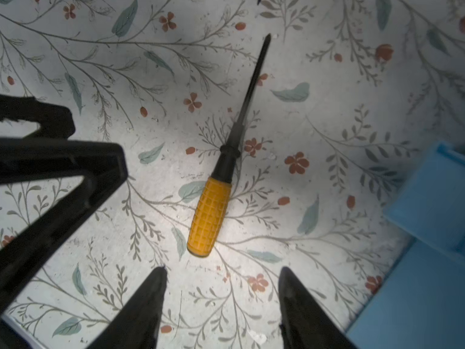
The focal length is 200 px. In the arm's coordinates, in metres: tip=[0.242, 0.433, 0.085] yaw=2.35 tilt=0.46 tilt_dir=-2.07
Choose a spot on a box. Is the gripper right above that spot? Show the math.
Box: at (445, 237)
Going straight down, the gripper lands at: (232, 226)
Gap right in the picture: about 0.119 m
Gap up in the picture: about 0.013 m (measured parallel to the ground, though from here the point appears below the landing spot)
Picture right, in the arm's axes = (cos(yaw), sin(yaw)) = (cos(2.35), sin(2.35)) = (-0.703, 0.711)
Picture up, in the arm's axes = (-sin(yaw), cos(yaw)) = (-0.711, -0.703)
Move = gap right * picture right + gap up * picture up = 0.119 * (-0.703, 0.711) + 0.013 * (-0.711, -0.703) = (-0.093, 0.075) m
Target = tip + move = (0.242, 0.433) + (-0.093, 0.075) = (0.149, 0.508) m
Distance to move = sqrt((-0.093)^2 + 0.075^2) = 0.119 m
Lined up (within 0.02 m)? 0.119 >= 0.02, so no
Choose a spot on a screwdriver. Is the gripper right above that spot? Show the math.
Screwdriver: at (209, 216)
Going straight down, the gripper lands at: (232, 226)
Gap right in the picture: about -0.015 m
Gap up in the picture: about 0.013 m
Picture right, in the arm's axes = (cos(yaw), sin(yaw)) = (cos(2.35), sin(2.35)) = (-0.703, 0.711)
Picture up, in the arm's axes = (-sin(yaw), cos(yaw)) = (-0.711, -0.703)
Move = gap right * picture right + gap up * picture up = -0.015 * (-0.703, 0.711) + 0.013 * (-0.711, -0.703) = (0.001, -0.020) m
Target = tip + move = (0.242, 0.433) + (0.001, -0.020) = (0.243, 0.413) m
Distance to move = sqrt(0.001^2 + (-0.020)^2) = 0.02002 m
Lined up (within 0.02 m)? 0.02002 >= 0.02, so no
